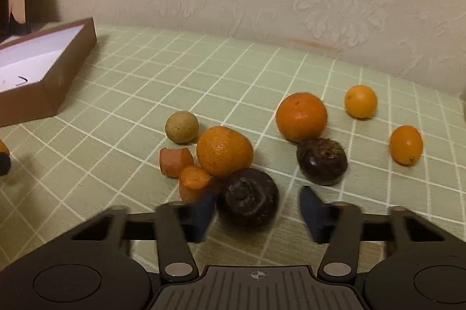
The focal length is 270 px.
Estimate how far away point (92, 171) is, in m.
0.190
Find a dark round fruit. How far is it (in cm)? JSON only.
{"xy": [321, 158], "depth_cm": 18.6}
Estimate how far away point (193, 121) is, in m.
0.213
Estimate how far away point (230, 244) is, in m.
0.157
